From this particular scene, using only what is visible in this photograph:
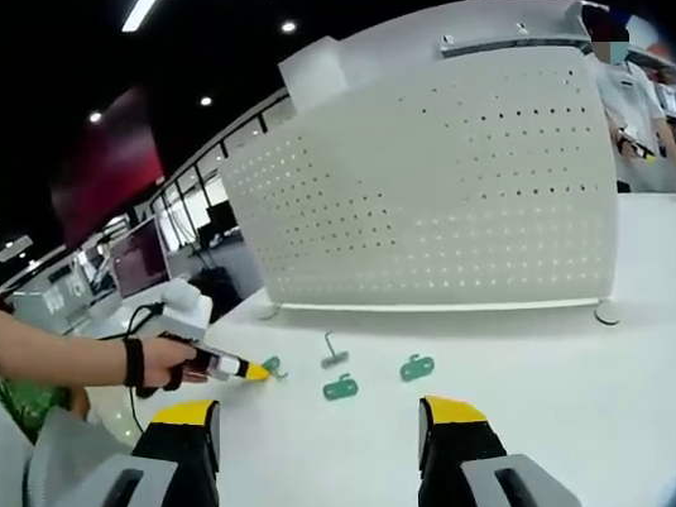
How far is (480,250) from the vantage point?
0.352 meters

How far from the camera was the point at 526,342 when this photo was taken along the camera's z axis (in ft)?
0.913

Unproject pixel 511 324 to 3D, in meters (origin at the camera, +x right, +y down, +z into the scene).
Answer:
(0.256, 0.096, 0.322)

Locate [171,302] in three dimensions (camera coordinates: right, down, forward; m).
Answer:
(-0.211, 0.059, 0.288)

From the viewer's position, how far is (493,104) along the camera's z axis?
0.262 metres

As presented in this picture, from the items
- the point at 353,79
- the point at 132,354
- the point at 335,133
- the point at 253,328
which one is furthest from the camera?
the point at 353,79

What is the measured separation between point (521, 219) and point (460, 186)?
3.86 inches

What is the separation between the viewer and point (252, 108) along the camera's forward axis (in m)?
3.767

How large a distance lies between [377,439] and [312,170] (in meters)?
0.402

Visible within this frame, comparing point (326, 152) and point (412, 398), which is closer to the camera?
point (412, 398)

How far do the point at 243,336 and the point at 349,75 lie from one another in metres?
2.775

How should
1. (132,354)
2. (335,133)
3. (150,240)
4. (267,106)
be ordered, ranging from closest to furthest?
(132,354) < (335,133) < (150,240) < (267,106)

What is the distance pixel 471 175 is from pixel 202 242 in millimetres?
3033

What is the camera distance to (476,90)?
26.4 centimetres

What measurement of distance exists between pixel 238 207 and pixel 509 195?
20.62 inches

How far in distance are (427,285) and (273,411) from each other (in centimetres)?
30.5

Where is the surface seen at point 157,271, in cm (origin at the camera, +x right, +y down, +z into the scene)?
(-59.0, 4.7, 73.1)

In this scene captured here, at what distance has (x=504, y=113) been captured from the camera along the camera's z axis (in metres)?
0.259

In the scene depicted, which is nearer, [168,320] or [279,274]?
[168,320]

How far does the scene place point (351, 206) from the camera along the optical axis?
0.430 metres

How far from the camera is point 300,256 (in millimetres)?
531

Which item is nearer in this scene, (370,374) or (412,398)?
(412,398)

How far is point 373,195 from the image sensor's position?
40.3 centimetres
